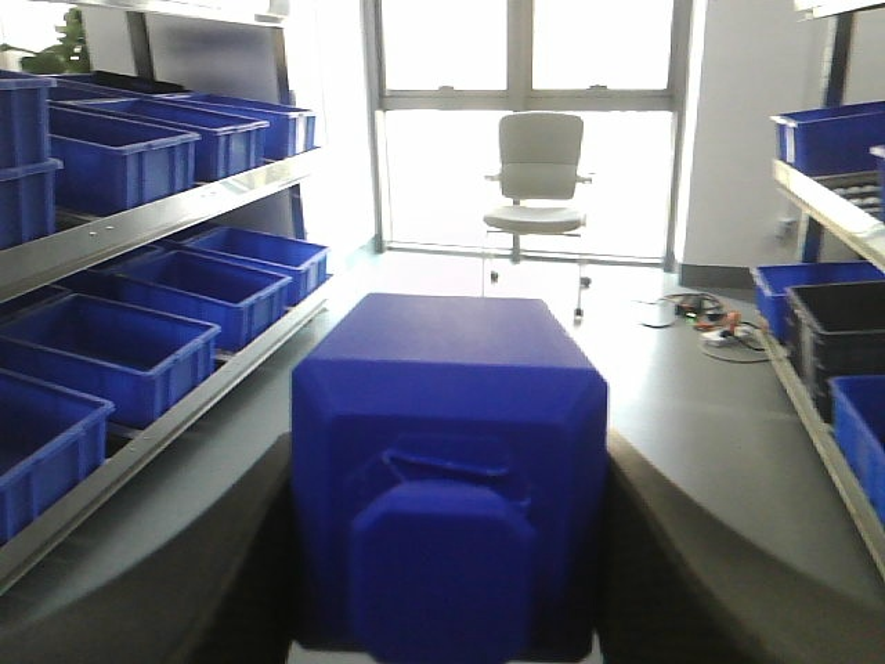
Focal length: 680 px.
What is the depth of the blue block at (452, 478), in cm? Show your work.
Real size: about 4.4 cm
Endpoints: (292, 478), (604, 478)
Apparent size = 604 - 292 = 312 px
Distance = focal length * real size / apparent size = 680 * 4.4 / 312 = 9.6 cm
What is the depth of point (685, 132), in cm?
343.1
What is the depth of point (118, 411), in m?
1.726
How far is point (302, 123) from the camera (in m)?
2.499
